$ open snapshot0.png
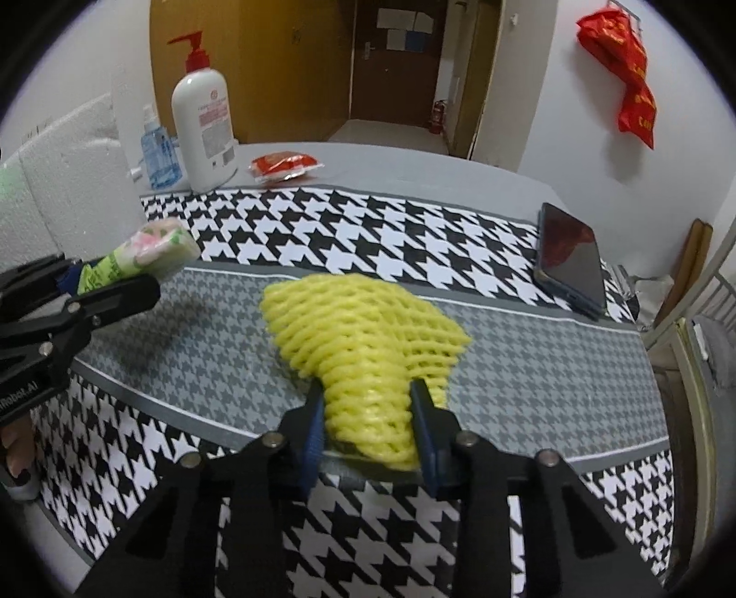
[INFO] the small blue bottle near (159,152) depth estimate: 0.249 m
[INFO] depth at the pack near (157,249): 0.098 m
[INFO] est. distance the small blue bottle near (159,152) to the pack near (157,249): 0.300 m
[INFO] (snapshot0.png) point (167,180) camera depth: 0.283 m
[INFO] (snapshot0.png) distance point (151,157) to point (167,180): 0.044 m
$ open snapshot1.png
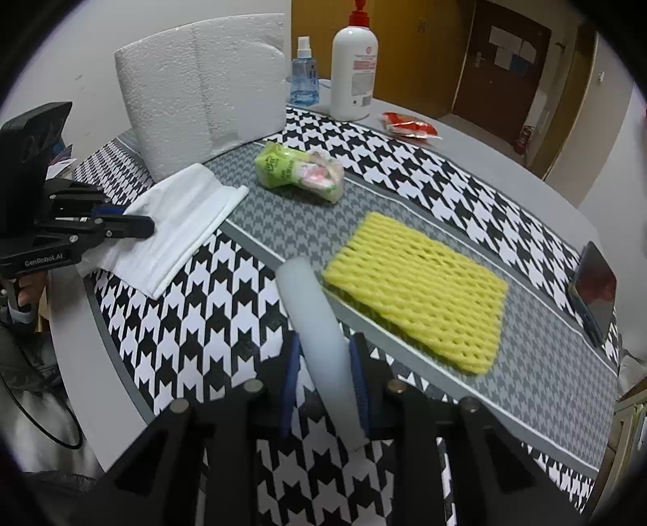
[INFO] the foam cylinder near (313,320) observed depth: 0.124 m
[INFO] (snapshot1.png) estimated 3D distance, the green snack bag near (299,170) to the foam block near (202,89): 0.141 m
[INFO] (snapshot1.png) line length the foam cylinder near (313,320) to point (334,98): 0.304 m
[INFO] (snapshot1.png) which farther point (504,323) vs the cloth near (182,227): the cloth near (182,227)
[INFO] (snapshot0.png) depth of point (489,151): 1.311 m
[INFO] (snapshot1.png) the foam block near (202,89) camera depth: 0.167 m
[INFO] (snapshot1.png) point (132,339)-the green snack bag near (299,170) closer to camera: point (132,339)
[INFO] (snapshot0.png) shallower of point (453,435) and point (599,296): point (453,435)
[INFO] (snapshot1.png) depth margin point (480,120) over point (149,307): 2.300 m
